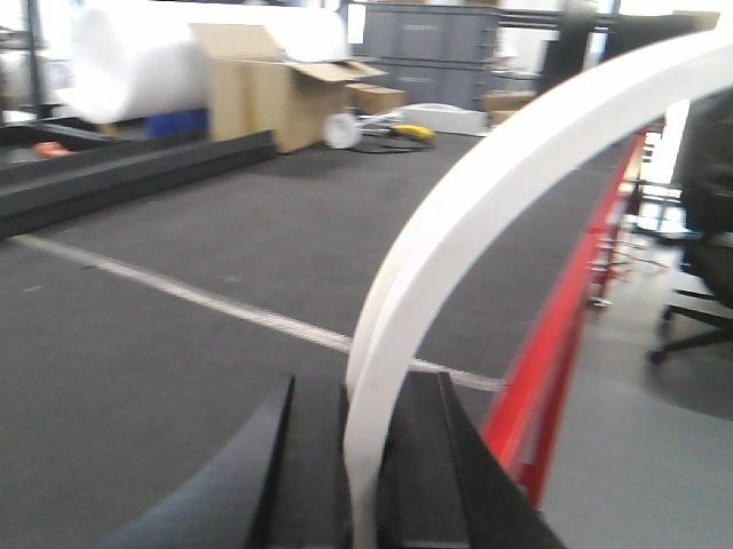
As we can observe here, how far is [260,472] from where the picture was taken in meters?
0.083

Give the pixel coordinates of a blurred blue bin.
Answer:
(175, 121)

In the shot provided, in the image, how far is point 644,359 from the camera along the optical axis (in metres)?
2.070

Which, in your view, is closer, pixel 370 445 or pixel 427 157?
pixel 370 445

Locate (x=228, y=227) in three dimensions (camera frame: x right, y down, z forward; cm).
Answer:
(-24.4, -4.5, 110.7)

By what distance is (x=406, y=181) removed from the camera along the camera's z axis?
1.465 m

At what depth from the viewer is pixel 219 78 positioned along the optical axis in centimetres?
170.0

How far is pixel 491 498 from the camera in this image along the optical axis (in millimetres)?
79

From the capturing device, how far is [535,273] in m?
0.965

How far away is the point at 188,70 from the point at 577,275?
1.396m

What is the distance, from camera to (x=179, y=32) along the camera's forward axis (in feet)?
5.882

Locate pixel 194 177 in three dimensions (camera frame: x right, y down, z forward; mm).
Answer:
(-391, -177, 1389)

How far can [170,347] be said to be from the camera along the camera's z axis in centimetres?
72.3

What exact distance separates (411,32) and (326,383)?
2494 mm

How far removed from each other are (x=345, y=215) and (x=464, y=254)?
111.3cm

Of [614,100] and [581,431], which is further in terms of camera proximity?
[581,431]

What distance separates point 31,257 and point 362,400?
1007 millimetres

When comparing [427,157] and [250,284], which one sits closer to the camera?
[250,284]
